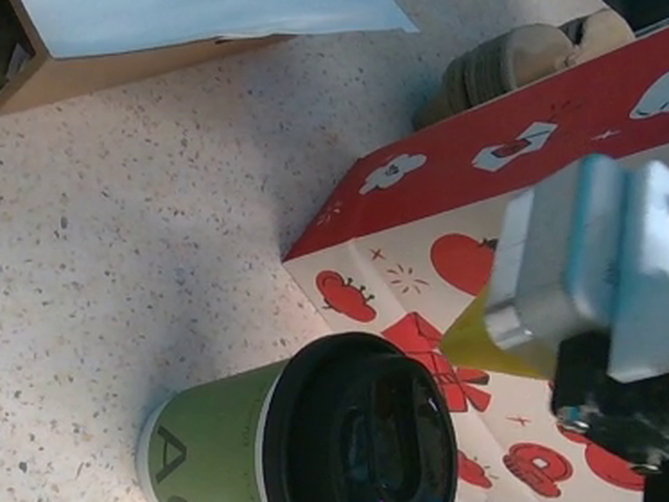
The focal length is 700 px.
> How far back from the lens is pixel <375, 201> (inches)? A rough figure will do. Answer in a sentence.
The distance from the camera to pixel <375, 201> is 15 inches.
> How much distance separates the camera from pixel <69, 128> (inches)? A rough figure will do. Answer in a sentence.
The estimated depth of pixel <69, 128> from the camera is 12 inches.
> camera to pixel <42, 97> distance pls
Use inches. A rough figure will do. Answer in a sentence.
Pixel <42, 97> has a depth from the camera of 11 inches.
> Distance of pixel <164, 40> from the lens (inches)? A rough figure will do. Answer in a sentence.
The distance between the lens and pixel <164, 40> is 12 inches.
> Please report the distance between the lens and pixel <460, 29>. Use inches. A rough figure will do. Answer in a sentence.
The distance between the lens and pixel <460, 29> is 24 inches.
